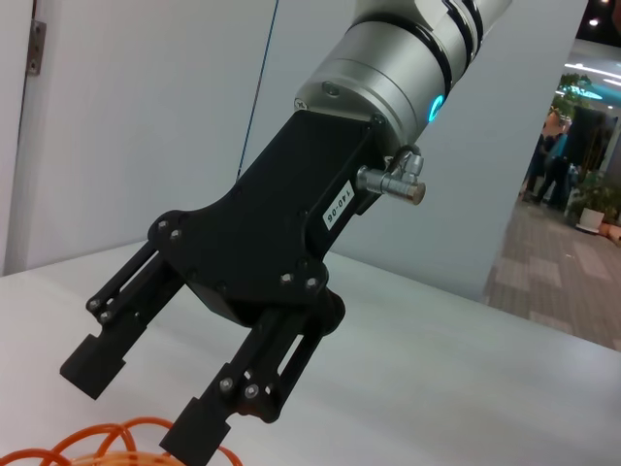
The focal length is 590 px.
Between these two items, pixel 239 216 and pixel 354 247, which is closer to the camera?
pixel 239 216

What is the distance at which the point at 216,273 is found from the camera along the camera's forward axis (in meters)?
0.204

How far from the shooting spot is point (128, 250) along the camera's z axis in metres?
0.695

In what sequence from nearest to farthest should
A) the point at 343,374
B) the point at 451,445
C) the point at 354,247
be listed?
the point at 451,445, the point at 343,374, the point at 354,247

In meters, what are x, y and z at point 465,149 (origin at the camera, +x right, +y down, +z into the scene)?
(0.226, -0.122, 0.832)

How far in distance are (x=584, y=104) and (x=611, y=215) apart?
0.845 meters

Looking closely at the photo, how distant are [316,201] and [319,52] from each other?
0.708m

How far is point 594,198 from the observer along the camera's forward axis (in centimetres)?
445.1

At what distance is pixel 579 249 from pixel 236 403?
4.544 m

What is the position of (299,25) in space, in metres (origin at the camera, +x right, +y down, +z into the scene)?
(-0.007, -0.307, 0.867)

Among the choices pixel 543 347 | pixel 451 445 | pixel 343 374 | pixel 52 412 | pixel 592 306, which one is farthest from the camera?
pixel 592 306

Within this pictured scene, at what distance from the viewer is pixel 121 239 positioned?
703mm

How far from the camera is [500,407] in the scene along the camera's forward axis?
53.8 cm

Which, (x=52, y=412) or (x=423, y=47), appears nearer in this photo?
(x=423, y=47)

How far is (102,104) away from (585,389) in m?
0.577

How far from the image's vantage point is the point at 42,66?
1.706 feet

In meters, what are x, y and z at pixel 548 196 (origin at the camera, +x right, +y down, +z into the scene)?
(1.870, -0.302, 4.558)

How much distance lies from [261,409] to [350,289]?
56.7 cm

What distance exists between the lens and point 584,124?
4.358m

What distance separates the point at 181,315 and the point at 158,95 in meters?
0.266

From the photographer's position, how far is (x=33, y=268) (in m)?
0.585

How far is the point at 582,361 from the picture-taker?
0.704 meters

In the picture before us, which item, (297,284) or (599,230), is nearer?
(297,284)
